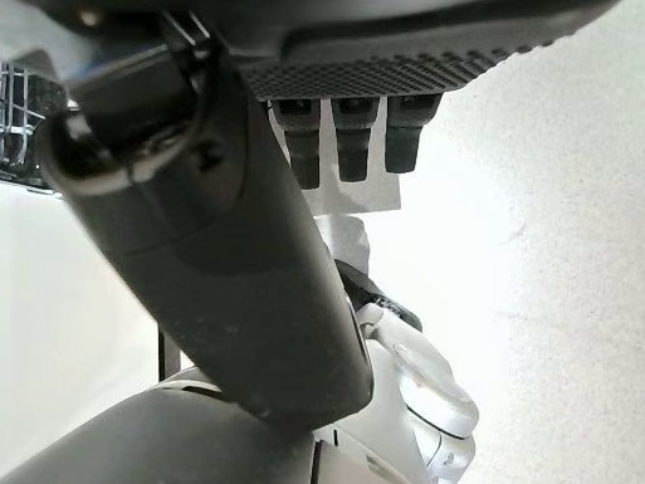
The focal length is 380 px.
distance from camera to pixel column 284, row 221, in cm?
about 6.3 centimeters

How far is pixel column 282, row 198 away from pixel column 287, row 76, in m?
about 0.026 meters

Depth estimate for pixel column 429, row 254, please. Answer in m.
about 0.625 meters

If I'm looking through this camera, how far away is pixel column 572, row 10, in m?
about 0.053 meters

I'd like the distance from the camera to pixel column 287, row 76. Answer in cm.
about 7.3 centimeters

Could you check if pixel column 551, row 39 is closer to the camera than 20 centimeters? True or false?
true

